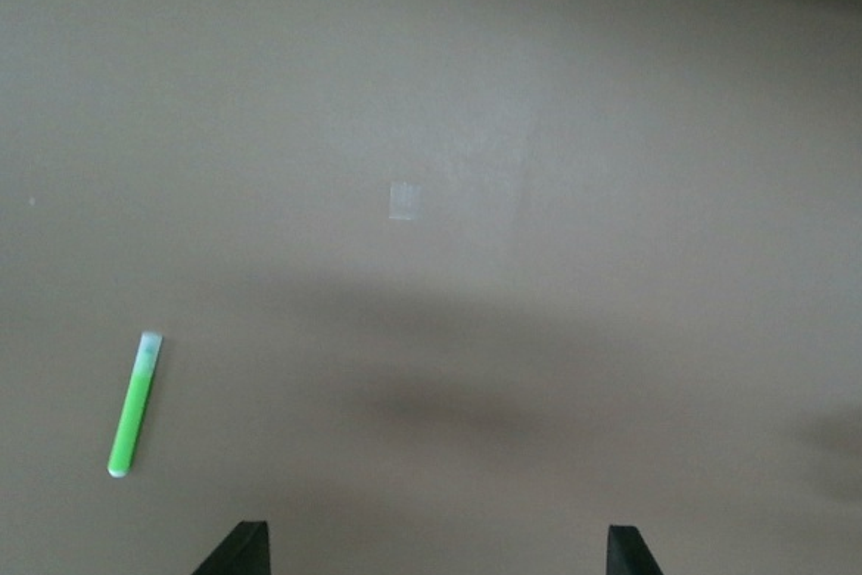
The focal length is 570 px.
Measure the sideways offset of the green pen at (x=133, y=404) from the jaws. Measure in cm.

Something like 28.9 cm to the left.

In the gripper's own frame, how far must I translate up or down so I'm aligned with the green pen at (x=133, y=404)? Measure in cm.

Move the gripper 4.0 cm down.

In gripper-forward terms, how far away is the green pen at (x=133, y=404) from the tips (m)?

0.326 m.

